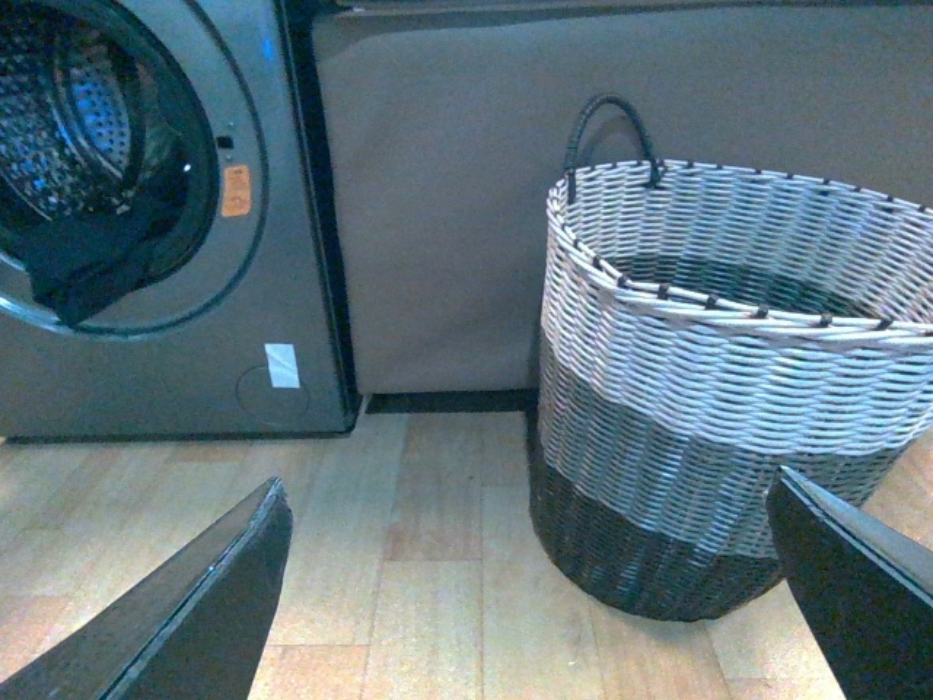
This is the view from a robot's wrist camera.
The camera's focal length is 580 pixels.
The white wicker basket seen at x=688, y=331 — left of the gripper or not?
no
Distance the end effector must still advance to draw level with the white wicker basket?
32.6cm
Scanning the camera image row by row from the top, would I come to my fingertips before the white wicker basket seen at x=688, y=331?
no
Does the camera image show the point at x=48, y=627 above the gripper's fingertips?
no
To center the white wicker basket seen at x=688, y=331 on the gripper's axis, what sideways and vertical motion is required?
right 16.4cm, then down 13.9cm
